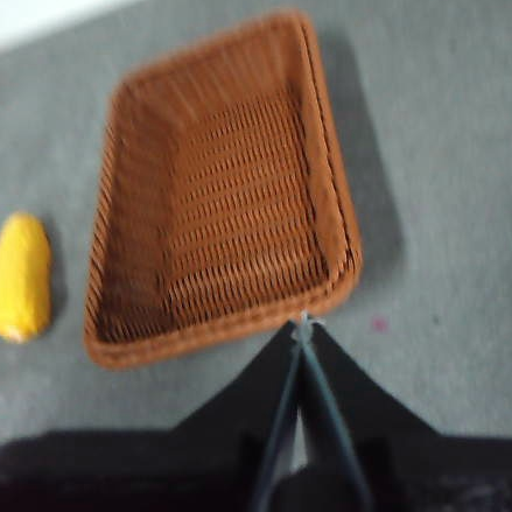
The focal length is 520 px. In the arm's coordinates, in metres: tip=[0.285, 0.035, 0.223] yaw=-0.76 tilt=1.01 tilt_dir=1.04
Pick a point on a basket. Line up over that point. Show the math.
Basket: pixel (226, 229)
Where the gripper would land: (428, 475)
Error right in the image: about -0.134 m
Error up in the image: about 0.183 m
Image right, in the arm's axes = (cos(yaw), sin(yaw)) = (cos(-0.76), sin(-0.76)) = (0.725, -0.689)
Image up, in the arm's axes = (-sin(yaw), cos(yaw)) = (0.689, 0.725)
Move = error right * image right + error up * image up = -0.134 * (0.725, -0.689) + 0.183 * (0.689, 0.725) = (0.029, 0.225) m
Target = tip + move = (0.285, 0.035) + (0.029, 0.225) = (0.314, 0.260) m
Length of the move = sqrt(0.029^2 + 0.225^2) = 0.227 m
Already lined up (within 0.02 m)? 0.227 >= 0.02, so no
